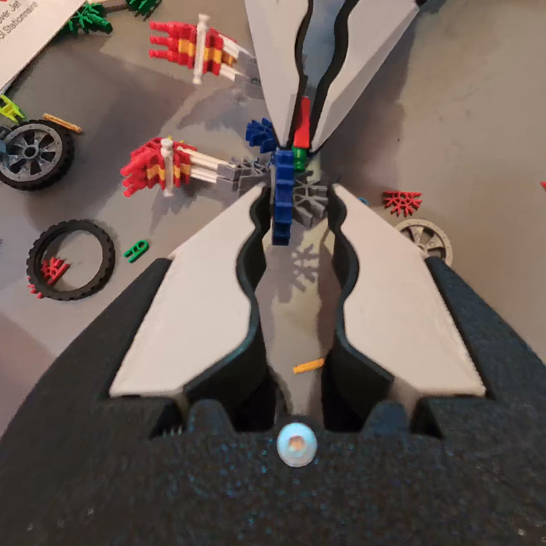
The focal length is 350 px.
what is the distance from camera to the wheel near (29, 152) minus the distance to the blue toothed connector near (282, 199)
Reply in plain English.
Answer:
Depth-wise, the wheel near (29, 152) exceeds the blue toothed connector near (282, 199) by 0.096 meters.
The grey snowflake connector near (311, 204) from the spot at pixel (407, 55), distance? Reply in plain English.
Answer:
The direct distance between the grey snowflake connector near (311, 204) and the spot at pixel (407, 55) works out to 0.162 meters.
How far is it from the blue toothed connector near (282, 199) over to the loose tyre near (72, 260)? Reply in plain English.
Answer:
A straight line from the blue toothed connector near (282, 199) to the loose tyre near (72, 260) would be 0.149 meters long.
The grey table near (472, 101) vs the grey snowflake connector near (311, 204), which is nearer the lens? Reply in plain English.
Answer:
Comparing the grey table near (472, 101) with the grey snowflake connector near (311, 204), the nearer to the camera is the grey snowflake connector.
How far apart, point to point, are the spot at pixel (241, 63) and the grey table near (472, 101)? Reply in plain English.
Answer:
The spot at pixel (241, 63) and the grey table near (472, 101) are 0.151 meters apart.
Is the loose tyre near (72, 260) farther from the camera than the spot at pixel (241, 63), or is it the other way around? Reply in plain English.
Answer:
Of the loose tyre near (72, 260) and the spot at pixel (241, 63), the one with the larger depth is the loose tyre near (72, 260).
What is the true 3D distance from the spot at pixel (166, 155) to the spot at pixel (342, 280)? Reply in plain English.
Answer:
The Euclidean distance from the spot at pixel (166, 155) to the spot at pixel (342, 280) measures 0.114 meters.
As seen in the photo, which lies farther from the camera: the spot at pixel (456, 24) or the spot at pixel (166, 155)? Reply in plain English.
Answer:
Looking at the spot at pixel (456, 24) and the spot at pixel (166, 155), the one further back is the spot at pixel (456, 24).
